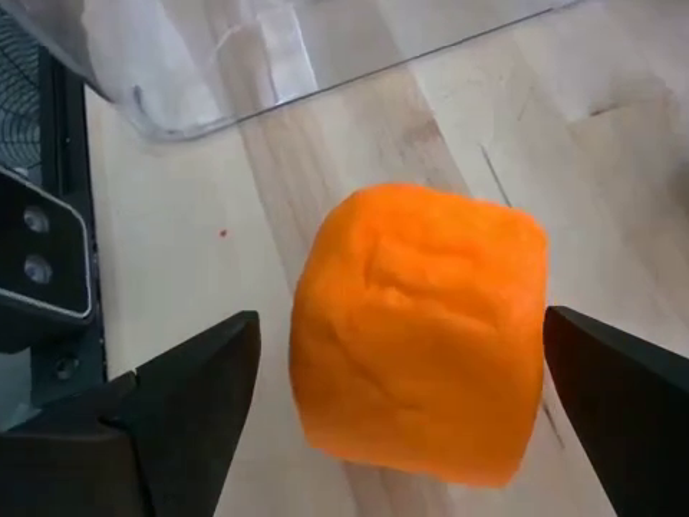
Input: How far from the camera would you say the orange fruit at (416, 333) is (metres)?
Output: 0.098
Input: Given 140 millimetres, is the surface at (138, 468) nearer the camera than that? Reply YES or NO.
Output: YES
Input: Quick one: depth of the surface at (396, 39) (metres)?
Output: 0.205
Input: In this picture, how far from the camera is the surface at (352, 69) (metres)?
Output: 0.202
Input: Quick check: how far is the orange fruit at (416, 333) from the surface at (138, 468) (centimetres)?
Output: 5.7
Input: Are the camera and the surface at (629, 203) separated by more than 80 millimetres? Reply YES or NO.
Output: YES
